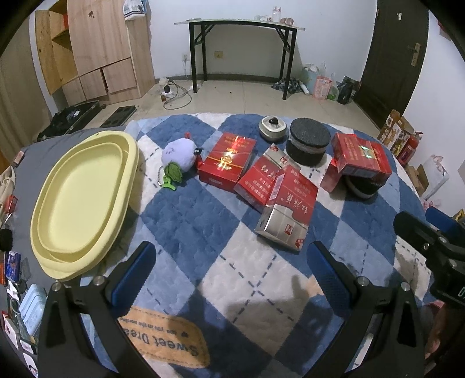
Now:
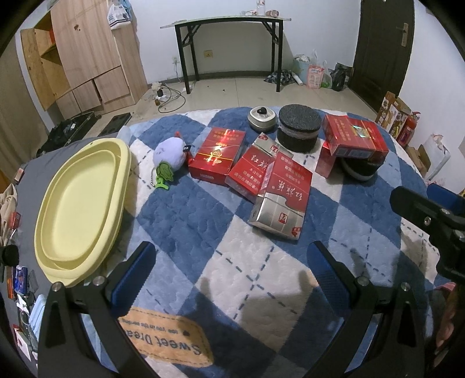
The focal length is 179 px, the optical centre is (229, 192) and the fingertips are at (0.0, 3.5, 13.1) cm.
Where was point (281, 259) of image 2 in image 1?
[282, 268]
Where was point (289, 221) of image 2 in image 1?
[294, 233]
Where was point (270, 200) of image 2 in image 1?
[278, 211]
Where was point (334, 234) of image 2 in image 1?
[333, 248]
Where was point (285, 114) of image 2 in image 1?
[296, 128]
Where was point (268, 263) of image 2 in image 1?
[270, 271]
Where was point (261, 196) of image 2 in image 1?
[269, 207]
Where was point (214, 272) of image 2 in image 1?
[217, 276]
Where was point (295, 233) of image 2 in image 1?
[298, 244]
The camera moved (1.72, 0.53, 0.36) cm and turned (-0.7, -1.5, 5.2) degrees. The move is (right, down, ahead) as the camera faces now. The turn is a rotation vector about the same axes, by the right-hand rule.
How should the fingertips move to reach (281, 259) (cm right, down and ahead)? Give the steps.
Match in image 1: (282, 268)
Lens distortion: too large to triangulate
Depth ≈ 19.6 cm
Right of the camera ≈ 6.2 cm
Down from the camera ≈ 7.9 cm
Offset = (right, down, depth) - fingertips = (6.2, 7.9, 19.6) - (0.0, 3.5, 13.1) = (6.2, 4.4, 6.5) cm
Between the fingers? no
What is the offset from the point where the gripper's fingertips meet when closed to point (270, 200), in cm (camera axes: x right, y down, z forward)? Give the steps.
Match in image 1: (278, 211)
Lens distortion: too large to triangulate
Depth ≈ 18.6 cm
Right of the camera = (x - centre x) × depth / focal length = (270 - 229) × 18.6 / 179 = 4.3 cm
Down from the camera = (y - centre y) × depth / focal length = (200 - 192) × 18.6 / 179 = 0.8 cm
Offset = (right, down, depth) - fingertips = (4.3, 0.8, 18.6) - (0.0, 3.5, 13.1) = (4.3, -2.7, 5.5) cm
Between the fingers? no
